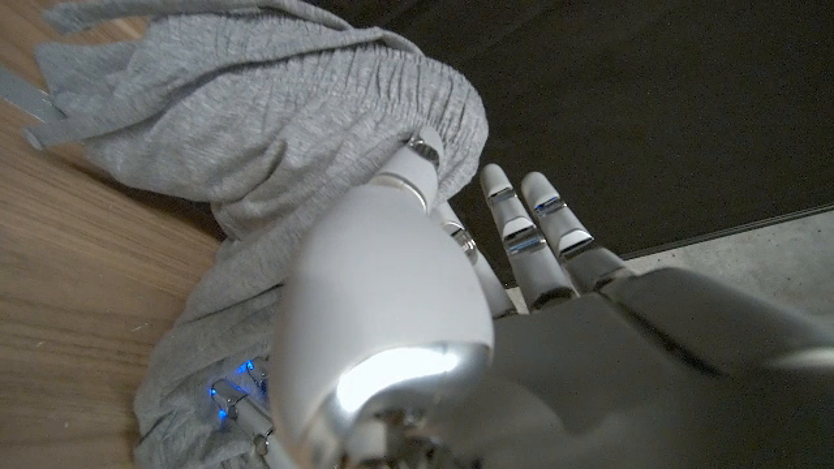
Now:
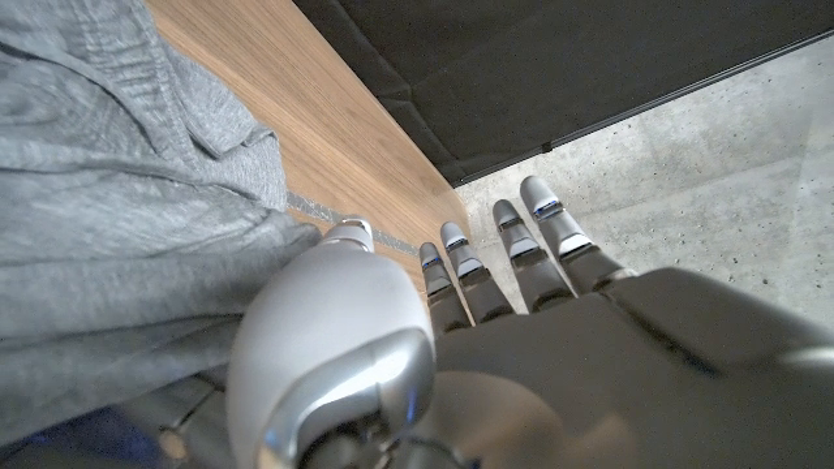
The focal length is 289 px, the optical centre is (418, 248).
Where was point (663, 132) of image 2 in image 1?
[709, 265]
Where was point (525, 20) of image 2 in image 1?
[559, 183]
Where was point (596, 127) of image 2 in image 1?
[635, 255]
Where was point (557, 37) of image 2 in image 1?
[586, 194]
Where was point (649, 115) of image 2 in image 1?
[695, 248]
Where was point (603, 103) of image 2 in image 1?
[639, 238]
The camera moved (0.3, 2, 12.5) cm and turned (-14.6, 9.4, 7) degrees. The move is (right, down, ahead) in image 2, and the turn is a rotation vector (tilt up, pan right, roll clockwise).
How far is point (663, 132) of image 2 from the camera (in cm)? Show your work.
In image 1: (709, 265)
Lens distortion: small, but non-square pixels can throw off triangulation
Estimated depth ≈ 76.5 cm
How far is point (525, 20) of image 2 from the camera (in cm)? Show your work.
In image 1: (559, 183)
Lens distortion: small, but non-square pixels can throw off triangulation
Estimated depth ≈ 41.6 cm
